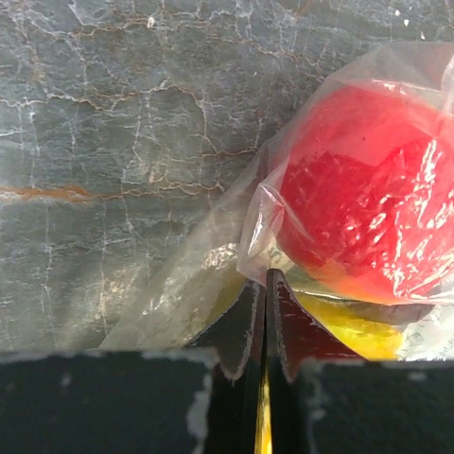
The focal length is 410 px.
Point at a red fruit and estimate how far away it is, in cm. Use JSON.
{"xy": [387, 189], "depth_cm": 12.2}
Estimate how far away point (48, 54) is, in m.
0.13
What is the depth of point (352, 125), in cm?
12.6
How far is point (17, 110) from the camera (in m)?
0.13
